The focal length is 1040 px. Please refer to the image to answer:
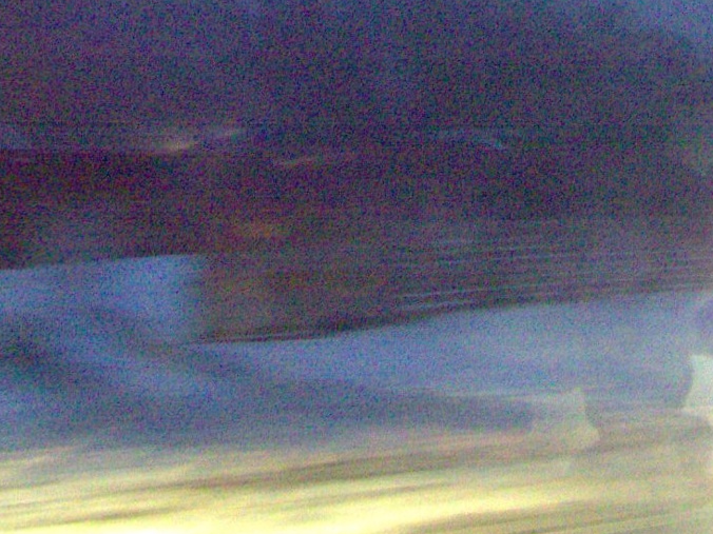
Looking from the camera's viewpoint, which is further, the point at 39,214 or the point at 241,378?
the point at 39,214

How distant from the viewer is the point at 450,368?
403 inches

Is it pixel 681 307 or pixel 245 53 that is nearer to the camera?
pixel 681 307

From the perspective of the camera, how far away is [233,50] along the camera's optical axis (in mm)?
26179

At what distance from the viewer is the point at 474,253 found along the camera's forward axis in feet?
56.6

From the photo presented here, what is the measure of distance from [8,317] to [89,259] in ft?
69.7

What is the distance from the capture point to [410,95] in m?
27.6

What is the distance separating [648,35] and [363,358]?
3390 centimetres

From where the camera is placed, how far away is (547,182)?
192 ft

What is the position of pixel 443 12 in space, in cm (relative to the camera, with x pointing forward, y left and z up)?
(2502, -214, 595)

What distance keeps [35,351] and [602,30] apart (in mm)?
35252

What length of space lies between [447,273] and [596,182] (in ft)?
87.0

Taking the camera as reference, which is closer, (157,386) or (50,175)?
(157,386)

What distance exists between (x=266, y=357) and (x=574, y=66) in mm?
14617

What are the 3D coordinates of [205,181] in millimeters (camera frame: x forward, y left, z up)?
(48089, 6506, 3674)

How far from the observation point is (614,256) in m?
18.3

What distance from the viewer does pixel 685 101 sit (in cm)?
4298

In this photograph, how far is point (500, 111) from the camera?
2522 centimetres

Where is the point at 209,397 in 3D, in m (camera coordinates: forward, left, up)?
(8.96, 1.16, -1.03)

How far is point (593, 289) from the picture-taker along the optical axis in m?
17.3

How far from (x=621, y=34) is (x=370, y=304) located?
94.0ft

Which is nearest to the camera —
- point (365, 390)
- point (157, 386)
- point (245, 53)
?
point (365, 390)

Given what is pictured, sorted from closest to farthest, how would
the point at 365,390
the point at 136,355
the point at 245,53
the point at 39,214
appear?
1. the point at 365,390
2. the point at 136,355
3. the point at 245,53
4. the point at 39,214
